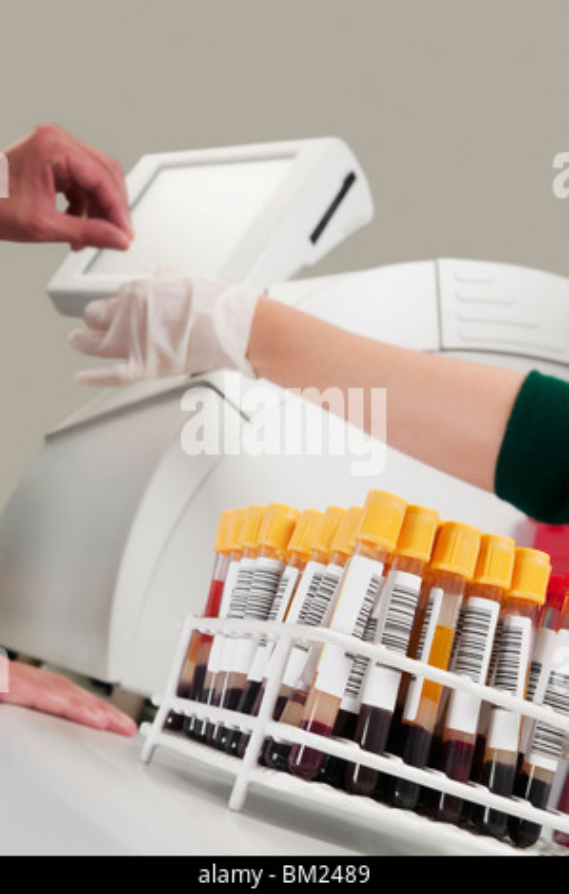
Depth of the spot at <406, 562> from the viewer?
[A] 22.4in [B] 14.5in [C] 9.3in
[A]
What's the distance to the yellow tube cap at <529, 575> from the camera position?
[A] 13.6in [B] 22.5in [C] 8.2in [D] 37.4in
[B]
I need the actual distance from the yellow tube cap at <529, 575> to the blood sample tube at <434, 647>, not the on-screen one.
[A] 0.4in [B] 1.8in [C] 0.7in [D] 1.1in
[B]
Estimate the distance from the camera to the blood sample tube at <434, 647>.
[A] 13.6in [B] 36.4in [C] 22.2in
[C]
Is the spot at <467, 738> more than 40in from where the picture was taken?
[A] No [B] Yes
[A]
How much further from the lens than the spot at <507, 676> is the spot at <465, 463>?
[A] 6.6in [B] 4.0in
[A]
